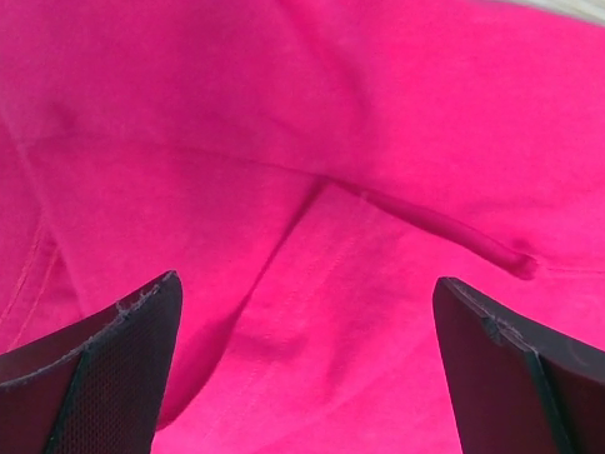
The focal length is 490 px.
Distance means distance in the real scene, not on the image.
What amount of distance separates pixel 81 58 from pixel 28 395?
129 mm

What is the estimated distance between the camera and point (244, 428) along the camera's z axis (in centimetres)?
20.8

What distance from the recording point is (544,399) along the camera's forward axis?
0.08 metres

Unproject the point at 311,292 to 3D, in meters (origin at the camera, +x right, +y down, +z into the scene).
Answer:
(0.004, 0.028, 0.209)

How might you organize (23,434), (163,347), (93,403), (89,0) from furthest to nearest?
(89,0) → (163,347) → (93,403) → (23,434)

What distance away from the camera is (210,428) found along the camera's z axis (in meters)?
0.21

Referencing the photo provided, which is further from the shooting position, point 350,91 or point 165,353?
point 350,91

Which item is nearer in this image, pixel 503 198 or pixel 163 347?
pixel 163 347

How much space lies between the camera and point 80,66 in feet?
0.55

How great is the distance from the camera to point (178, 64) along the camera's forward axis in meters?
0.17

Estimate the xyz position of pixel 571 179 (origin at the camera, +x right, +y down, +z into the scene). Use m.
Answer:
(0.126, -0.022, 0.224)

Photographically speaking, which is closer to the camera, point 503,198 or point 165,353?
point 165,353

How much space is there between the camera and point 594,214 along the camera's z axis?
0.760 feet

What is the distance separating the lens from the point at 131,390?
11.1cm

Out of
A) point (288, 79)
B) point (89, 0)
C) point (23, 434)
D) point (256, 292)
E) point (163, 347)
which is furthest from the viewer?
point (256, 292)

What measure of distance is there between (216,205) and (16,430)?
0.13m

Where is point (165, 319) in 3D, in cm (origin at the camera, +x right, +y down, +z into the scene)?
(-3.8, 2.6, 13.7)

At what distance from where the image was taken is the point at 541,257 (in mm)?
232

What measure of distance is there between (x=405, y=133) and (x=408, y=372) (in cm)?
11.4

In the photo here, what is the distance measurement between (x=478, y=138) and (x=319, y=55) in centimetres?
7.8

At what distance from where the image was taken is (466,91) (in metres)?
0.20

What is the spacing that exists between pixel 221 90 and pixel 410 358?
0.485 ft

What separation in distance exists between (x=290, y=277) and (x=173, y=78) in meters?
0.09
